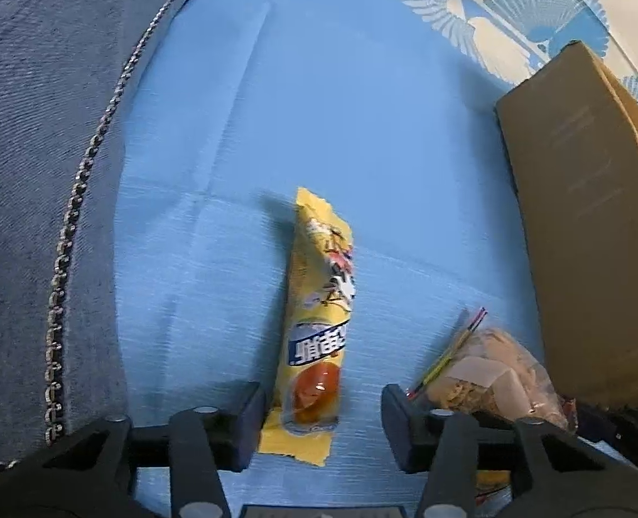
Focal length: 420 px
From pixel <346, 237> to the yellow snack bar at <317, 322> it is 49 millimeters.
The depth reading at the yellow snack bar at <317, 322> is 166 millimeters.
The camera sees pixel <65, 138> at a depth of 109 millimeters.
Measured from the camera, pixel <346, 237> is 196 millimeters away.
